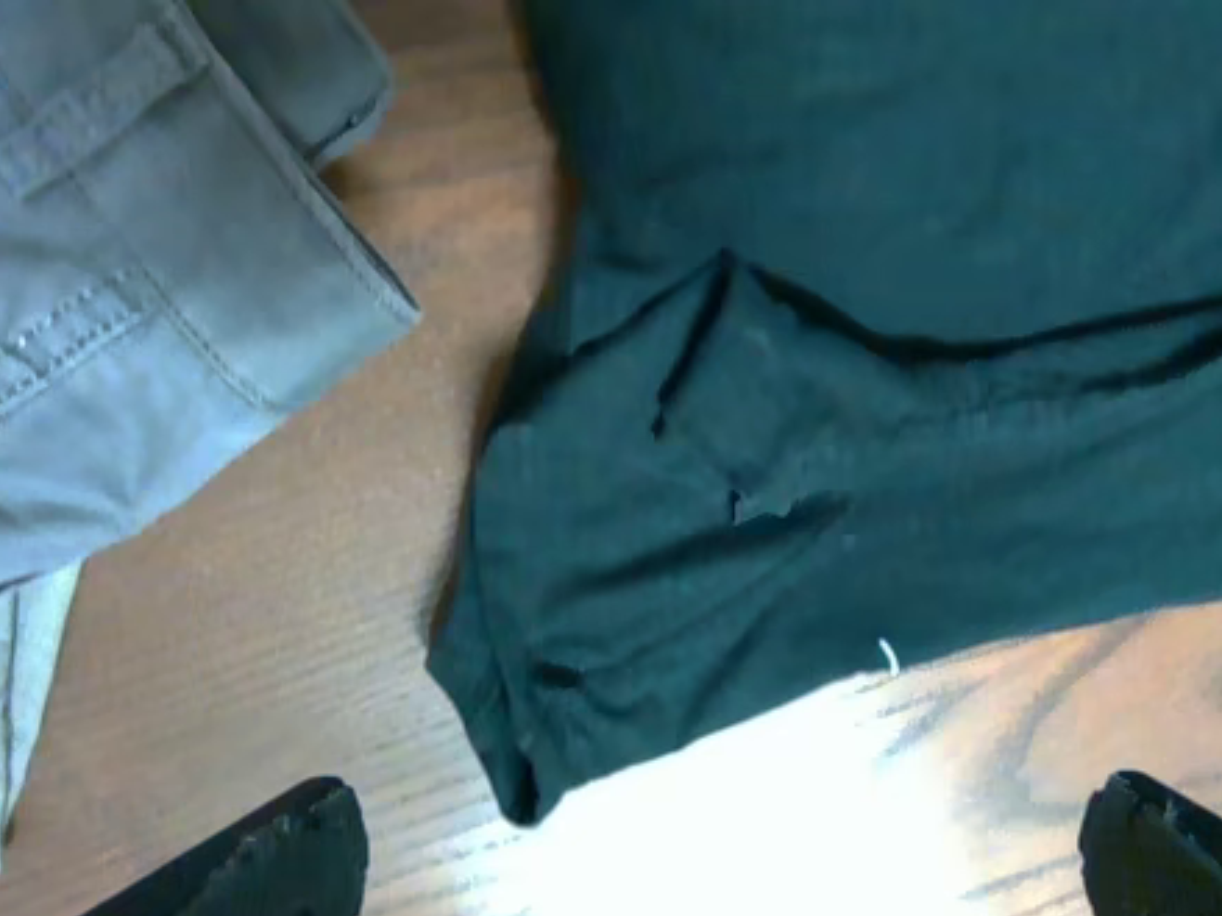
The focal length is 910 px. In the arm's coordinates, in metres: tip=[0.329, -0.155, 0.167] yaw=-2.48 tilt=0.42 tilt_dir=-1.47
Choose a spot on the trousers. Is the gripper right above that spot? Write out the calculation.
Trousers: pixel (23, 251)
Spot straight below the gripper: (587, 560)
Gap right in the image ≈ -0.112 m
Gap up in the image ≈ 0.072 m
Image right, in the arm's axes = (cos(yaw), sin(yaw)) = (cos(-2.48), sin(-2.48)) = (-0.789, -0.614)
Image up, in the arm's axes = (-sin(yaw), cos(yaw)) = (0.614, -0.789)
Move = gap right × image right + gap up × image up = -0.112 × (-0.789, -0.614) + 0.072 × (0.614, -0.789) = (0.133, 0.012) m
Goal = tip + move = (0.329, -0.155) + (0.133, 0.012) = (0.462, -0.143) m
Length of the move = √(0.133² + 0.012²) = 0.134 m
Lined up (within 0.02 m)? 0.134 ≥ 0.02, so no
